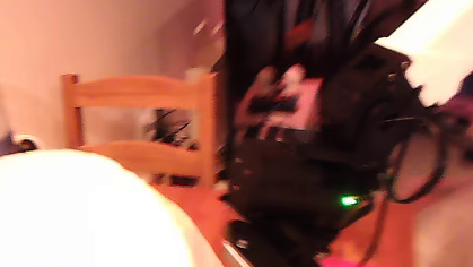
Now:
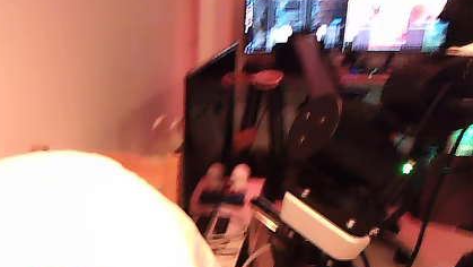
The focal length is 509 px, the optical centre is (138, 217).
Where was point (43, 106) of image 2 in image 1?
[72, 27]
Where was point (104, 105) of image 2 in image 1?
[138, 17]
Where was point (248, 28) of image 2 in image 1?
out of view
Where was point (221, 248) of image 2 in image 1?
hidden
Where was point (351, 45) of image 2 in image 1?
out of view
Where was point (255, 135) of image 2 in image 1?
[312, 28]
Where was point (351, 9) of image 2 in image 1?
out of view
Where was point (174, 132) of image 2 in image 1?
[217, 39]
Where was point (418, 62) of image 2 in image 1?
moved
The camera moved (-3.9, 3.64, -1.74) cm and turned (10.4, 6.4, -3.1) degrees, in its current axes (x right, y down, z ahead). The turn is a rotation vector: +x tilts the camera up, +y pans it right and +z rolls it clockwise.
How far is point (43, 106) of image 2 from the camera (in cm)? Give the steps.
Same point in image 1: (72, 27)
Lens distortion: small
Without the rotation = (72, 27) rotated by (-10.4, -6.4, 3.1) degrees = (25, 119)
Disparity in x = 25 - 43 = -18 px
Pixels from centre = 25 - 138 = -113 px
Depth = (focal length · move right - pixels from centre · move ahead) / disparity = (509 · (-3.9) - (-113) · (-1.74)) / (-18) = (-1985.1 - 196.62) / (-18) = -2181.72 / (-18) = 121.2 cm
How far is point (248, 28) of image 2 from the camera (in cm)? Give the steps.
Same point in image 1: out of view, so can't triangulate
Depth ≈ 338.1 cm
